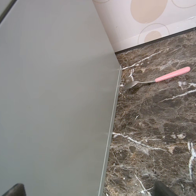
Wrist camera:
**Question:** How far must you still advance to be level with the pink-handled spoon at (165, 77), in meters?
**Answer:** 0.306m in the pointing direction.

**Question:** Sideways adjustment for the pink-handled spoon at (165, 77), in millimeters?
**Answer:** 217mm to the right, roughly.

